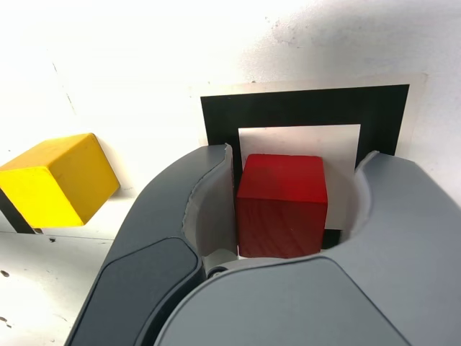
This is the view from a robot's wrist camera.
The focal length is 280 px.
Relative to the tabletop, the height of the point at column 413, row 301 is 10.1 cm.
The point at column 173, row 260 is 9.4 cm above the tabletop.
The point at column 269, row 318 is 10.8 cm above the tabletop.
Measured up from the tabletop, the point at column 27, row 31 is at 0.0 cm.
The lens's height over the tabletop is 13.8 cm.
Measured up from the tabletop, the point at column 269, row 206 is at 4.2 cm.
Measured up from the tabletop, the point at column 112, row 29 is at 0.0 cm.
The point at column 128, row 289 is 10.3 cm above the tabletop.
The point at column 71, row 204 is 3.9 cm above the tabletop.
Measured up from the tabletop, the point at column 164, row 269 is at 9.7 cm.
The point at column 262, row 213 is 4.3 cm above the tabletop.
